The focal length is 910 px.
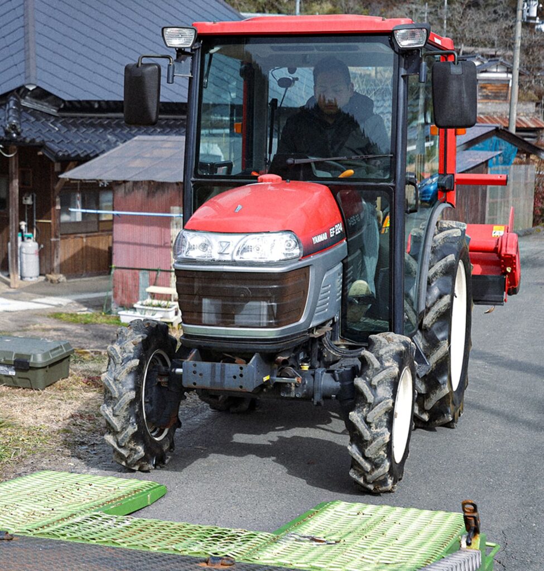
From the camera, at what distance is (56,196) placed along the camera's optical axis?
49.8ft

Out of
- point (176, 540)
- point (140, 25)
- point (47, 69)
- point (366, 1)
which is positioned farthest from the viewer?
point (366, 1)

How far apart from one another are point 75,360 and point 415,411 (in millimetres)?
3889

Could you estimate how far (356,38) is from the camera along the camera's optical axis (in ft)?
18.5

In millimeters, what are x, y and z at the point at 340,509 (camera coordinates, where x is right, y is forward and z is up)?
(351, 4715, -1158)

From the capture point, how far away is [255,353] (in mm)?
5180

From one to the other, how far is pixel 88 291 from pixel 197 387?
9.52 meters

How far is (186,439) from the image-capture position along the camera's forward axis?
6.45m

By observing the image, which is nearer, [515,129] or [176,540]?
[176,540]

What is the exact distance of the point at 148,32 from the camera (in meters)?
17.8

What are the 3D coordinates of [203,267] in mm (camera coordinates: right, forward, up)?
(-383, 5137, 102)

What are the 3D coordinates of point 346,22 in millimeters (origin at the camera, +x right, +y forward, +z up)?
(454, 5586, 1608)

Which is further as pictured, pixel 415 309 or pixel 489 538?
pixel 415 309

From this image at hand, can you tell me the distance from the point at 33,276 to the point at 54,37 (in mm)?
4239

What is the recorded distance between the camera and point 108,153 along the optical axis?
42.5 feet

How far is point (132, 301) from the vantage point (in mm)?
12102

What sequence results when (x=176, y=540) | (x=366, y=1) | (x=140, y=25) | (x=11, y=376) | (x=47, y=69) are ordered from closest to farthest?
(x=176, y=540) < (x=11, y=376) < (x=47, y=69) < (x=140, y=25) < (x=366, y=1)

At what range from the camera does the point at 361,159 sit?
568 centimetres

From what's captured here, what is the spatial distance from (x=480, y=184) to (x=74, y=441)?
18.2 ft

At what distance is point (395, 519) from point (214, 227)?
6.18ft

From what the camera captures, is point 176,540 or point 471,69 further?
point 471,69

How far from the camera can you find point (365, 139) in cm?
568

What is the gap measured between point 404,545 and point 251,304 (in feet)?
5.43
